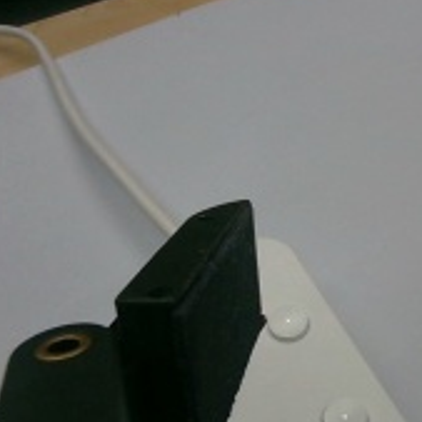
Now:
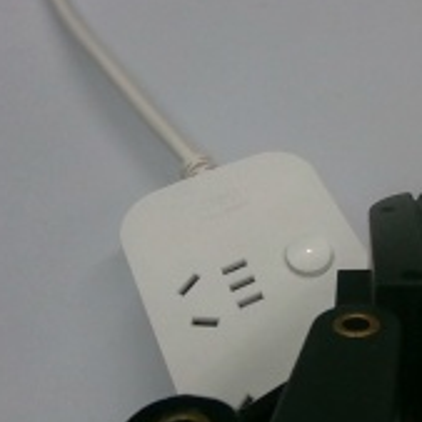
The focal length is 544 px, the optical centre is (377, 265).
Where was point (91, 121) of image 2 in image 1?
[97, 216]
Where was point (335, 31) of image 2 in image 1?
[313, 133]
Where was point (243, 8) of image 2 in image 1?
[232, 116]
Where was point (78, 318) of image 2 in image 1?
hidden
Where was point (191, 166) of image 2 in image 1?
hidden
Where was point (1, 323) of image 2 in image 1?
hidden
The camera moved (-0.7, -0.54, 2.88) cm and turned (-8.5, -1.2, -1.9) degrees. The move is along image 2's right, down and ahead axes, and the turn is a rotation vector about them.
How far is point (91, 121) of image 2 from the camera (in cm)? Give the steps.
Match in image 1: (97, 216)
Lens distortion: small
Without the rotation = (97, 216) rotated by (8.5, 1.2, 1.9) degrees = (107, 125)
Shift in x = 107 - 91 = 16 px
Pixels from centre = 107 - 377 = -270 px
Depth = (focal length × move right - pixels from centre × move ahead) / shift = (544 × (-0.7) - (-270) × 2.88) / 16 = (-380.8 - (-777.6)) / 16 = 396.8 / 16 = 24.8 cm
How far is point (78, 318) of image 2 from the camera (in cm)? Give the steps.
Match in image 1: hidden, so can't triangulate
Depth ≈ 19.0 cm
